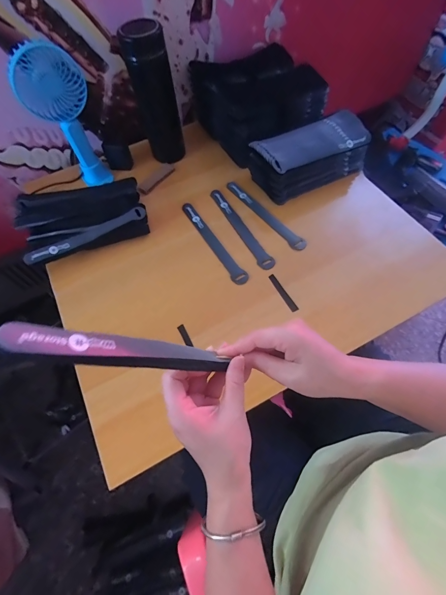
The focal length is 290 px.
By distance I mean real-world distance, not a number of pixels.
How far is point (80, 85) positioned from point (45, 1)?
12.8 cm

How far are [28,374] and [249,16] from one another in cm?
112.8

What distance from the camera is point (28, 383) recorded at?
2.928ft

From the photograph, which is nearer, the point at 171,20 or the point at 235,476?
the point at 235,476

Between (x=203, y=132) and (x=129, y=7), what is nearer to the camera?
(x=129, y=7)

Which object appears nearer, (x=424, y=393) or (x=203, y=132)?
(x=424, y=393)

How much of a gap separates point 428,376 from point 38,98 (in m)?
0.696

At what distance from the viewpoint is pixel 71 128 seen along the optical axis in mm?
539

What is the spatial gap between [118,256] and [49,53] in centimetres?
33.2

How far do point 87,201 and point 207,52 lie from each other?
443 millimetres

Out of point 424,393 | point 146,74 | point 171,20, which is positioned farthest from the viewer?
point 171,20

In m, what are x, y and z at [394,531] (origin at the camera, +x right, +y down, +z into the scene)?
(0.116, 0.158, 0.198)

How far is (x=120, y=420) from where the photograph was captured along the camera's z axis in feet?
1.256

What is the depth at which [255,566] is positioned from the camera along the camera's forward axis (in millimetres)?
257

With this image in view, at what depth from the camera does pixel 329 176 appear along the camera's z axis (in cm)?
56.8

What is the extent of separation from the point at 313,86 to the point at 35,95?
1.692 ft

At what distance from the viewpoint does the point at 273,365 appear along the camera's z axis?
0.920 ft

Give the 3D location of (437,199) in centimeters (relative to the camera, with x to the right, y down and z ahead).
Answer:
(49.0, -22.4, 66.8)

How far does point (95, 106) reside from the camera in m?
0.616

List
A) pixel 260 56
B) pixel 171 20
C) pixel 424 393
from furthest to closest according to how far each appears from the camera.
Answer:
pixel 260 56
pixel 171 20
pixel 424 393

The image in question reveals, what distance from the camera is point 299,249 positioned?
1.623 ft

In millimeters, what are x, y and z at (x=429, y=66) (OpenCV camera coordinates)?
(775, -868, 1103)

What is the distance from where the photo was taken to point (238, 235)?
0.509 m
